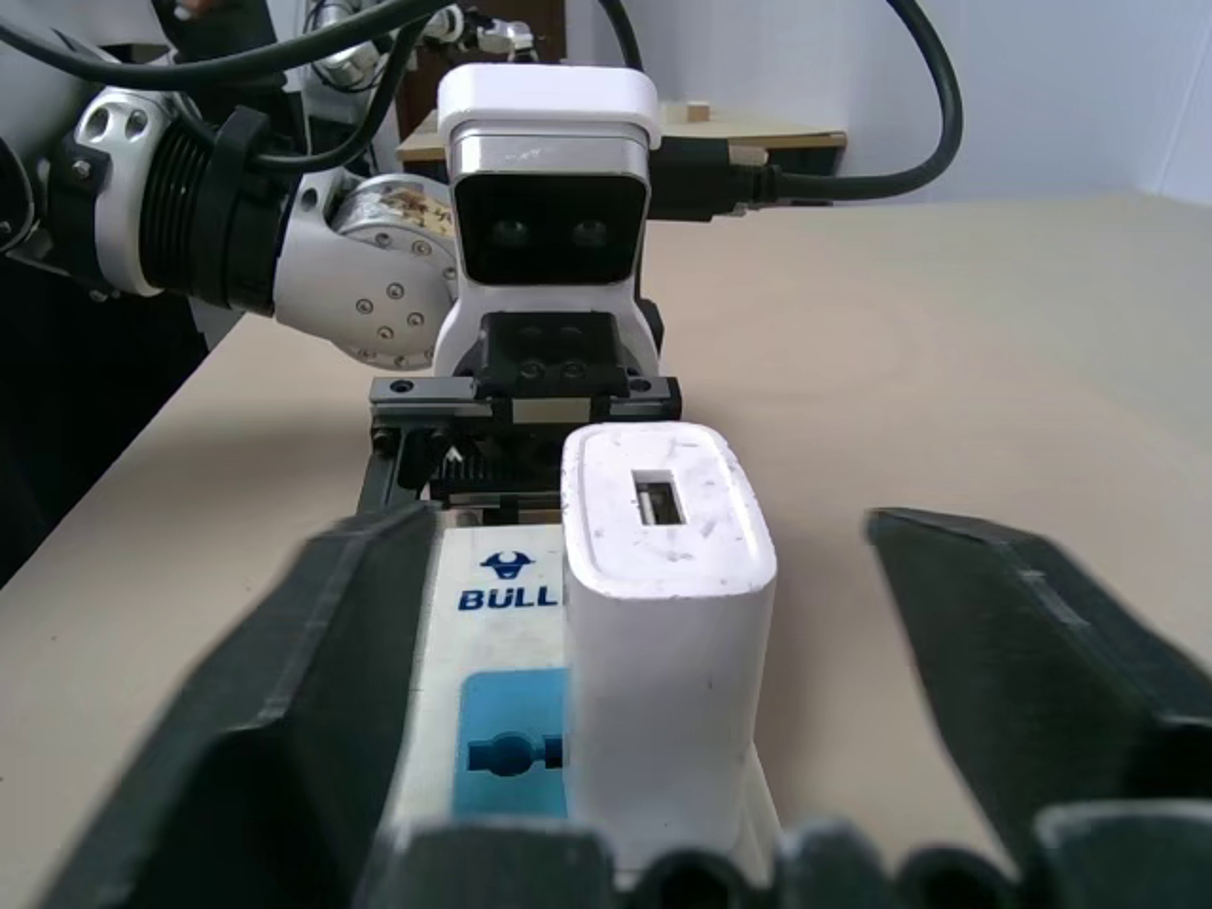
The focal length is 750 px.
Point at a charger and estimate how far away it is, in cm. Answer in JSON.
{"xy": [667, 570], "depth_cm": 9.1}
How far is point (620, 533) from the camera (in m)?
0.10
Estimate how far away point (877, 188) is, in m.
0.20
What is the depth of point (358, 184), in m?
0.25
